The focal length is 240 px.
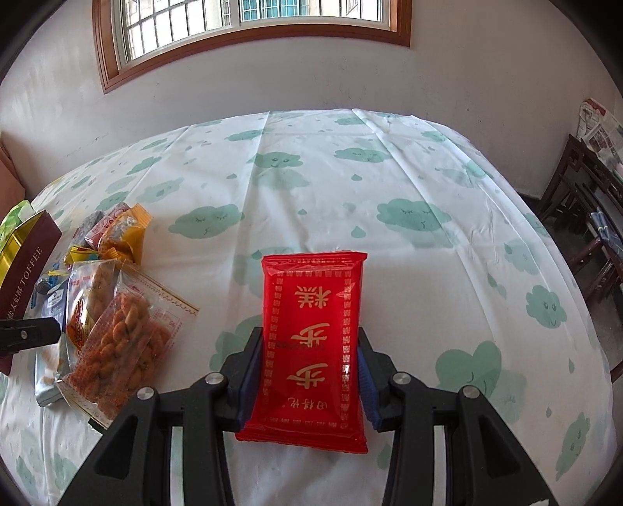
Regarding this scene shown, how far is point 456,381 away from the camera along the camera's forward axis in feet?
0.351

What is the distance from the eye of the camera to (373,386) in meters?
0.075

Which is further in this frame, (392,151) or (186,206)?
(392,151)

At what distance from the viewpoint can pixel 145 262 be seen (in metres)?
0.168

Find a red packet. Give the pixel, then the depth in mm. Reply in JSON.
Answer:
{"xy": [313, 343], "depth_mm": 106}

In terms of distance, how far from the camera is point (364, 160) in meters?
0.259

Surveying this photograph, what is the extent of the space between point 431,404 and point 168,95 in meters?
1.344

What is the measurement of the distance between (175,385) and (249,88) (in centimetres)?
114.6

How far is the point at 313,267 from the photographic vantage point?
128 millimetres

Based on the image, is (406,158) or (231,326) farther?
(406,158)

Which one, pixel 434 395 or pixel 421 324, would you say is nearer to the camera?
pixel 434 395

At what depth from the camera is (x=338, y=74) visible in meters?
0.785

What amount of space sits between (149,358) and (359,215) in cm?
18.6

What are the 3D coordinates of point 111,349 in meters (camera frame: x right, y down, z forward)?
(-0.106, 0.043, 0.092)

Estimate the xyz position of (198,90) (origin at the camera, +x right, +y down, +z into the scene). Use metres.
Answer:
(-0.502, -0.832, 0.798)

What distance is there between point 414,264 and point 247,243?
0.125 metres

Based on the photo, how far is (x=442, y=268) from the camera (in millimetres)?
157

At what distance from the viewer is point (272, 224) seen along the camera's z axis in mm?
188
